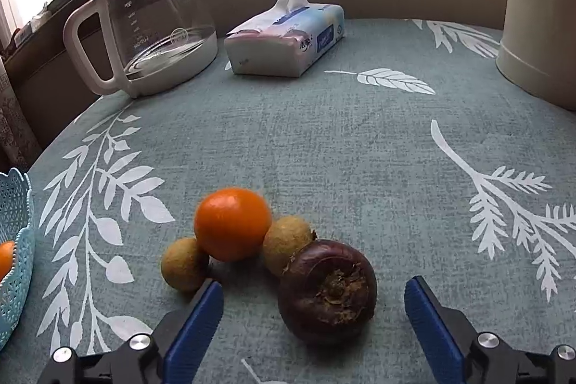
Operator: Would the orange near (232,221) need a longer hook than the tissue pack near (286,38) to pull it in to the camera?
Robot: No.
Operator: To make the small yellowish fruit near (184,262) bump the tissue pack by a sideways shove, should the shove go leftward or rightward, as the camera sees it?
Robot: Rightward.
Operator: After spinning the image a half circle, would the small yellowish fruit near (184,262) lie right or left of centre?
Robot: Right.
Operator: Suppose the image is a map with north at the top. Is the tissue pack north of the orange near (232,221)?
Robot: Yes.
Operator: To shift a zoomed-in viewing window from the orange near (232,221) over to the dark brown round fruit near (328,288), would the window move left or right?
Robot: Right.
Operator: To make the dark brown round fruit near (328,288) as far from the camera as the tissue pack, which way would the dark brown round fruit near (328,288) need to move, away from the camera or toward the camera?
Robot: Away from the camera.
